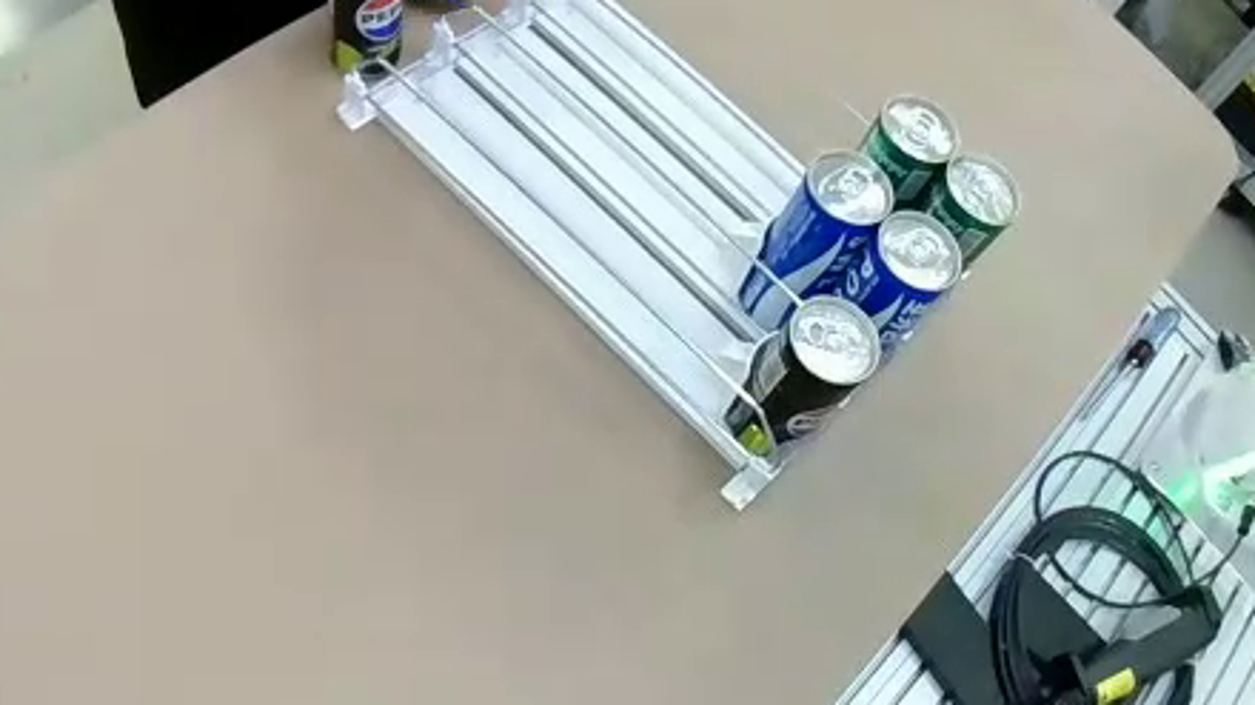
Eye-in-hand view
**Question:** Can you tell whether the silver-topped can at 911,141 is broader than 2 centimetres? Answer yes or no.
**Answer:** yes

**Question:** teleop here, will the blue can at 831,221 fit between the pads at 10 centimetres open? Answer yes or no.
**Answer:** yes

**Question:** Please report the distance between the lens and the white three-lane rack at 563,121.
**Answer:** 68.9 centimetres

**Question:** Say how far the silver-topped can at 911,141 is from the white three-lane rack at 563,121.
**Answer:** 24.7 centimetres

